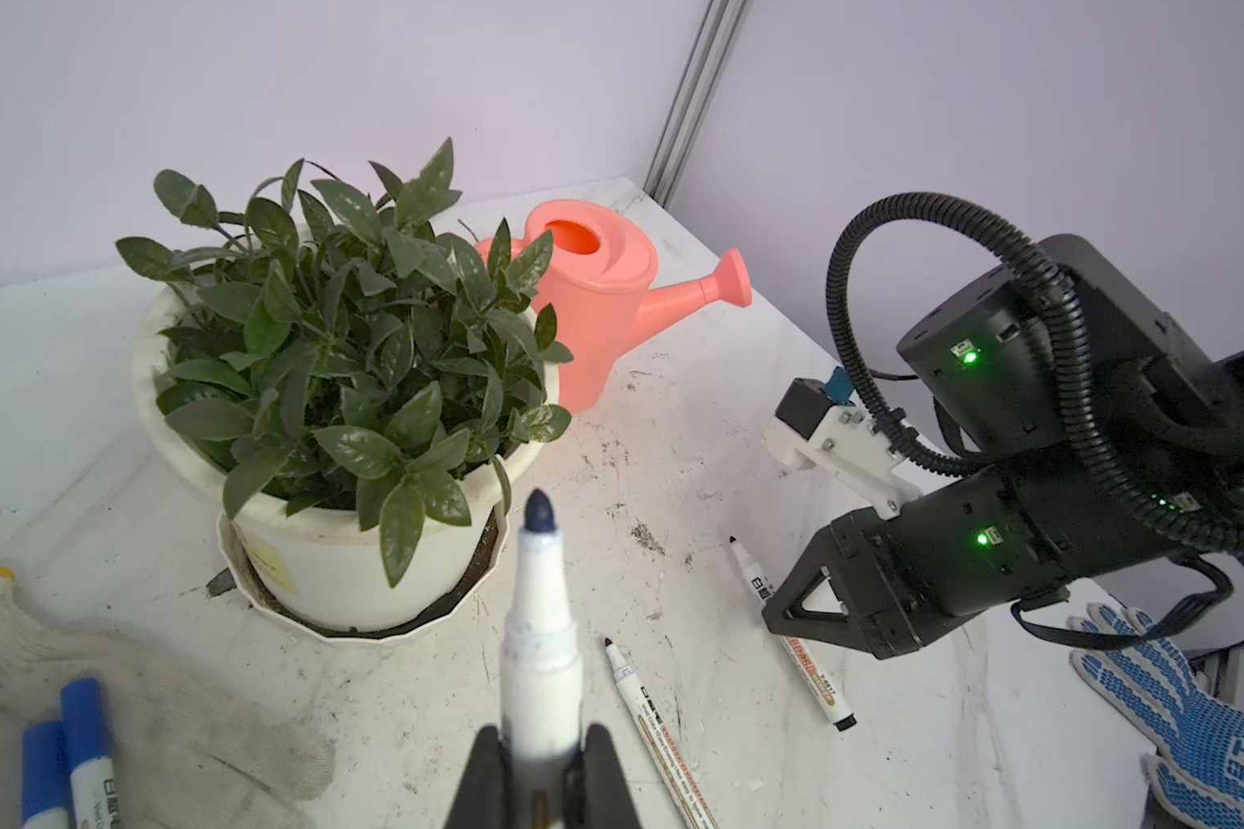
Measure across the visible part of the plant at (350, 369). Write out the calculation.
Physical span ≈ 15.1 cm
Edges: (163, 389), (565, 347)
Span in the image = sqrt((565 - 163)^2 + (389 - 347)^2) = 404 px
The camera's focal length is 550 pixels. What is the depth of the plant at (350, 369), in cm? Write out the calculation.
Distance = focal length * physical span / span in the image = 550 * 15.1 / 404 = 20.6 cm
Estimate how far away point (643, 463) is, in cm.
42.9
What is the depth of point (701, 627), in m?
0.36
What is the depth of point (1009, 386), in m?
0.22
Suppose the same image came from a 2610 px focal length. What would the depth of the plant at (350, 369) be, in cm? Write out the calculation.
Distance = focal length * physical span / span in the image = 2610 * 15.1 / 404 = 97.6 cm
